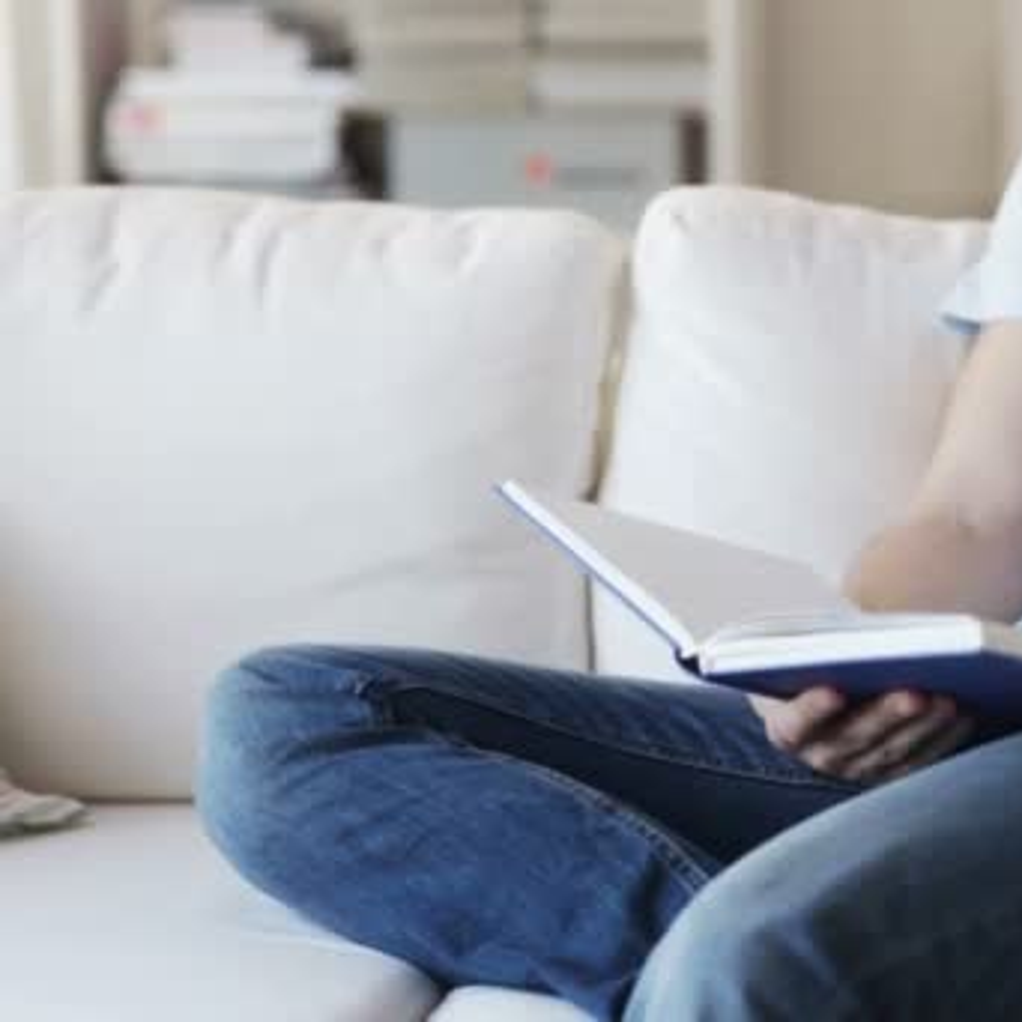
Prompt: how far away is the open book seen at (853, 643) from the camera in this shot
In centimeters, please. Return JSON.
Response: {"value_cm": 189.5}

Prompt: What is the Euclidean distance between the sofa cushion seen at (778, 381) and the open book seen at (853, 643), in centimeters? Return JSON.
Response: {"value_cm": 77.3}

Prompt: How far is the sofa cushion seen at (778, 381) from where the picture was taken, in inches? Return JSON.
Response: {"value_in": 104.4}

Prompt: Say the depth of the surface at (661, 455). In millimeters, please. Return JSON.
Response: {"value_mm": 2671}

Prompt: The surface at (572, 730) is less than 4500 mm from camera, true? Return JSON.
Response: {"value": true}

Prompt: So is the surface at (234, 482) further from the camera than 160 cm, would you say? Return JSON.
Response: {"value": true}

